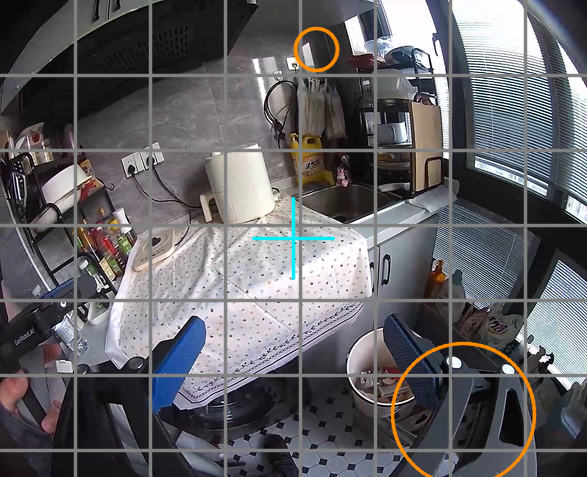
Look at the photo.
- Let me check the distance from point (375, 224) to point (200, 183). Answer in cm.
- around 70.2 centimeters
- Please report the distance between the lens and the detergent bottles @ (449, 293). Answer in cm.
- around 80.1 centimeters
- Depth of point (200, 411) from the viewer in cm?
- around 66.2 centimeters
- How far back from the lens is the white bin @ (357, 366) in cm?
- around 59.8 centimeters
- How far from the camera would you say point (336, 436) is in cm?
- around 82.8 centimeters
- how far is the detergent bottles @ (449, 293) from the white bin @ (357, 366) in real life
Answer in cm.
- around 55.5 centimeters
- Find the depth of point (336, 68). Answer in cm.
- around 79.5 centimeters
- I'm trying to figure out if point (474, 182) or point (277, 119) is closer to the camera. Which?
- point (474, 182)
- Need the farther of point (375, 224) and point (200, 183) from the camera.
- point (200, 183)
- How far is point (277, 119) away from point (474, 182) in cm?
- around 84.6 centimeters
